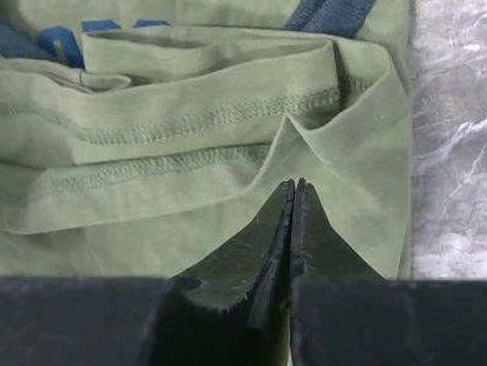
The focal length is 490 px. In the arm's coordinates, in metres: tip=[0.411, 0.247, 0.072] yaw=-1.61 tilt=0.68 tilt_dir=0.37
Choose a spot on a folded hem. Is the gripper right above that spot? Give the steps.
Folded hem: at (192, 138)
Where the gripper would land: (320, 169)
Offset right in the image ≈ -0.048 m
Offset up in the image ≈ 0.008 m
Image right, in the arm's axes = (cos(yaw), sin(yaw)) = (cos(-1.61), sin(-1.61)) = (-0.039, -0.999)
Image up, in the arm's axes = (-sin(yaw), cos(yaw)) = (0.999, -0.039)
Move = offset right · image right + offset up · image up = -0.048 · (-0.039, -0.999) + 0.008 · (0.999, -0.039) = (0.010, 0.048) m
New position = tip + move = (0.411, 0.247) + (0.010, 0.048) = (0.421, 0.295) m
Distance to move = √(0.010² + 0.048²) = 0.049 m
Lined up (within 0.02 m)? 0.049 ≥ 0.02, so no
